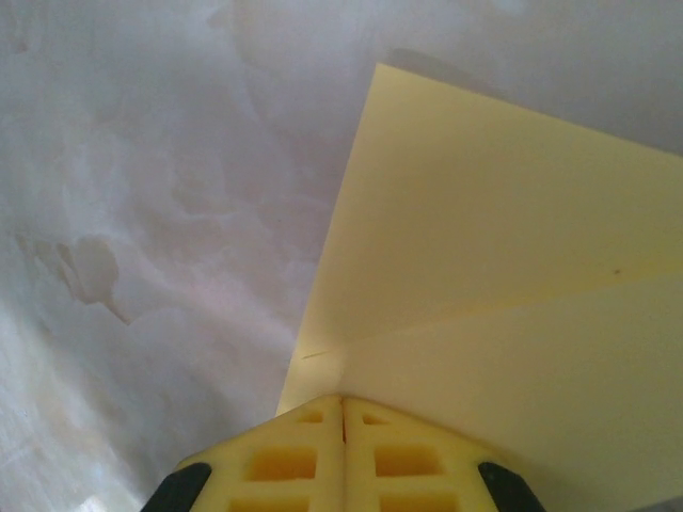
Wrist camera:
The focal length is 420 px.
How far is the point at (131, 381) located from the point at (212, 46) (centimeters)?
11.3
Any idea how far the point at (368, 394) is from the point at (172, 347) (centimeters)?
6.8
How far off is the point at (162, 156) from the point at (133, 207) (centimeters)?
2.2
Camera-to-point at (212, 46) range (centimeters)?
9.1
